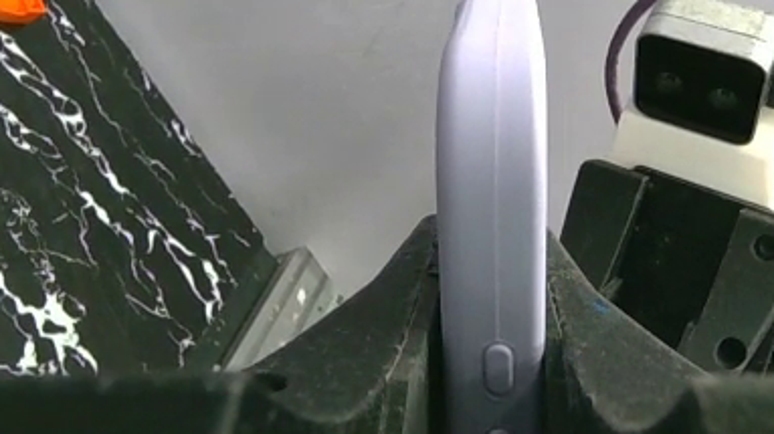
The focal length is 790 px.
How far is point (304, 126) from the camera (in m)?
0.729
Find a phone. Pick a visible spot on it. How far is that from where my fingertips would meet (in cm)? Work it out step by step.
Where the fingertips would meet: pixel (488, 240), depth ≈ 14.9 cm
Phone: pixel (494, 158), depth ≈ 9.4 cm
Ahead = object depth - fingertip depth = 9.4 - 14.9 = -5.5 cm
Right of the fingertips ≈ 0.1 cm
Down from the fingertips ≈ -1.6 cm
Straight-line distance = √(ahead² + right² + down²) = √((-5.5)² + 0.1² + (-1.6)²) = 5.7 cm
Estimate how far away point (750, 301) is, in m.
0.230
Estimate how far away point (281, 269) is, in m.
0.764
